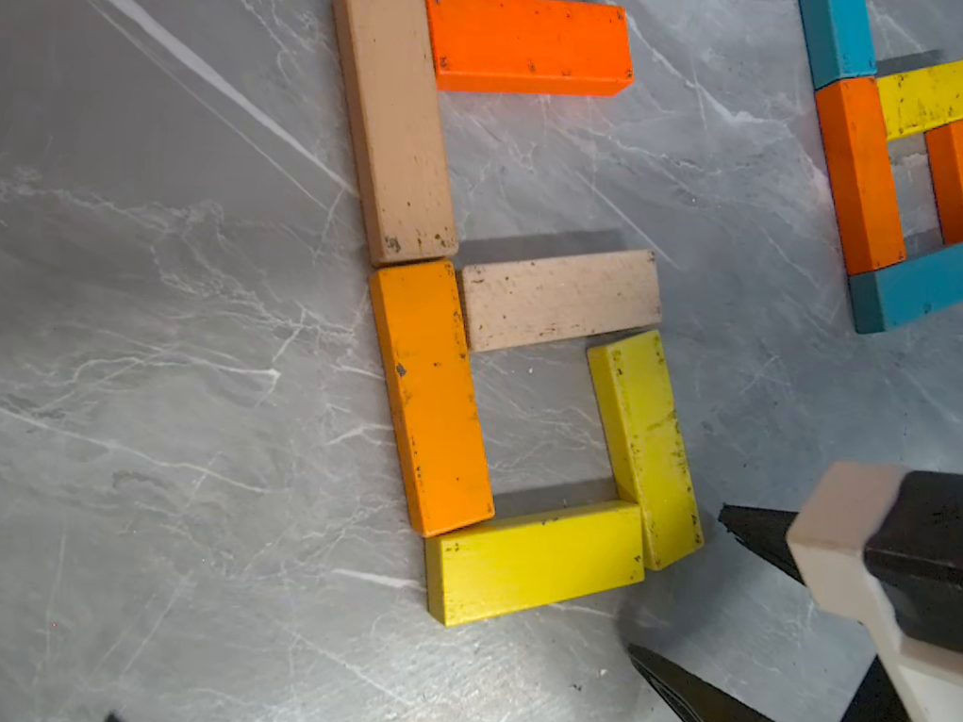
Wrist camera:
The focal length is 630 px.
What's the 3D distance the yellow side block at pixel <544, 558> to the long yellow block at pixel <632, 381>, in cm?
I'd say 7.6 cm.

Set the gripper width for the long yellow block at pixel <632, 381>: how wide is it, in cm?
Around 3.2 cm, I'd say.

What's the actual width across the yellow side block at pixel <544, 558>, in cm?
About 3.3 cm.

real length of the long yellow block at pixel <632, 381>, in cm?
8.9 cm end to end.

